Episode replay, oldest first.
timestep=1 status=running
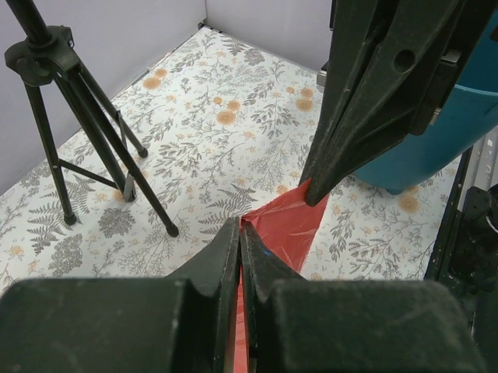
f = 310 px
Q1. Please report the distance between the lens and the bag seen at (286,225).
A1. Approximately 16.8 centimetres.

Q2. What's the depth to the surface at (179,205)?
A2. Approximately 55.2 centimetres.

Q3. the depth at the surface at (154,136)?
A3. Approximately 62.8 centimetres.

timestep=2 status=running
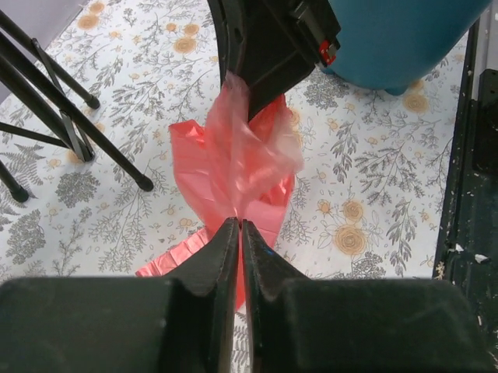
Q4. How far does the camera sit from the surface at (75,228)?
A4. Approximately 41.5 centimetres.

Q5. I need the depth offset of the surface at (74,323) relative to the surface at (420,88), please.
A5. Approximately -46.7 centimetres.

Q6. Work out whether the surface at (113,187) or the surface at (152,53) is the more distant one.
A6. The surface at (152,53).

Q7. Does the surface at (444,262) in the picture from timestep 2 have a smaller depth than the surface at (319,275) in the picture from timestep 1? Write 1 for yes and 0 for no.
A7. 1

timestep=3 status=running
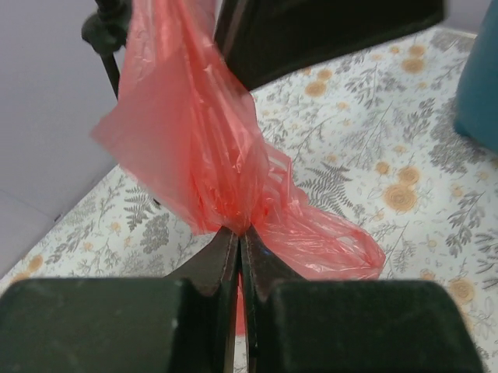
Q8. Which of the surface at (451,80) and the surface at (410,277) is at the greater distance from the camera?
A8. The surface at (451,80).

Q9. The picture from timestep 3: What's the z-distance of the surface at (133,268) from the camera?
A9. Approximately 49.7 centimetres.

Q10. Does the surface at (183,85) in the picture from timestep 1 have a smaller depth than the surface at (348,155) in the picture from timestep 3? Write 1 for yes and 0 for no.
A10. 0

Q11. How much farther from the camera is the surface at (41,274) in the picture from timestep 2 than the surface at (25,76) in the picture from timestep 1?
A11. 12.0 centimetres.

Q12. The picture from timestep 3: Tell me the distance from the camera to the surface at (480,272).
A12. Approximately 38.3 centimetres.

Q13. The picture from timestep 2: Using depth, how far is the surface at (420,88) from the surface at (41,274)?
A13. Approximately 62.9 centimetres.

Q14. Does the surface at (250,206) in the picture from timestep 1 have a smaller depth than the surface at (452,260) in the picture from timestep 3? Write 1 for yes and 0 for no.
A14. 0

